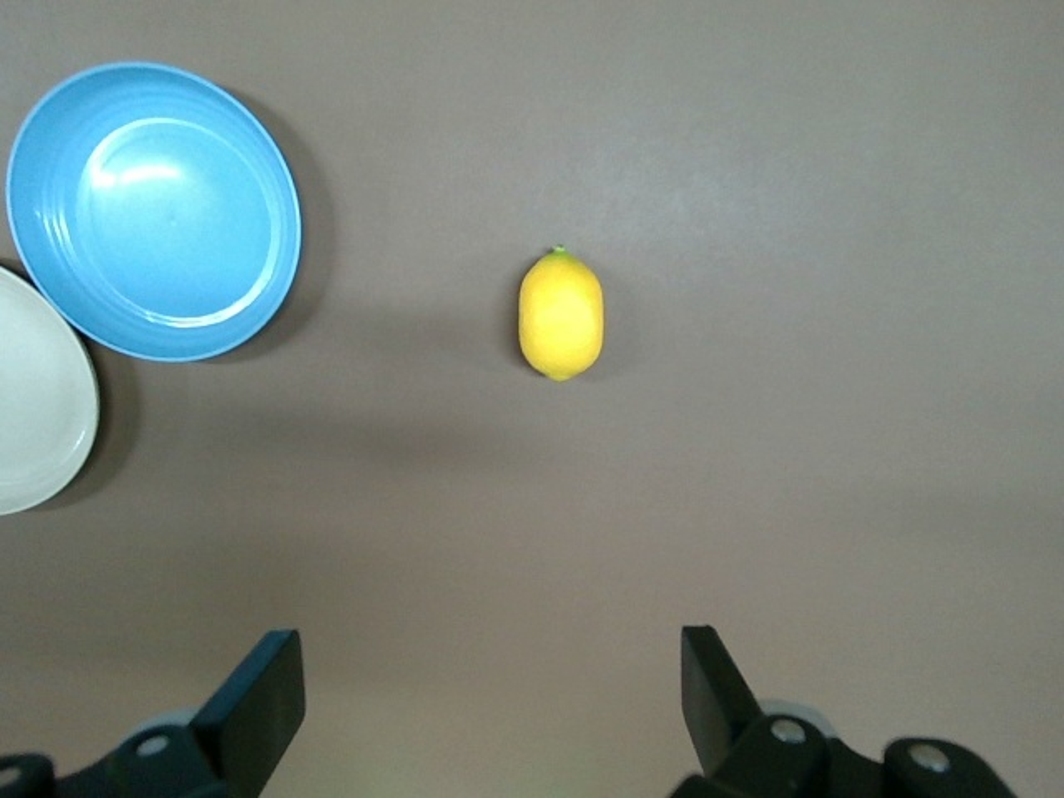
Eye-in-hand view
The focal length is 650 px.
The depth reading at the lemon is 42.0cm.
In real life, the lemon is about 9.2cm long.
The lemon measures 5.8cm across.
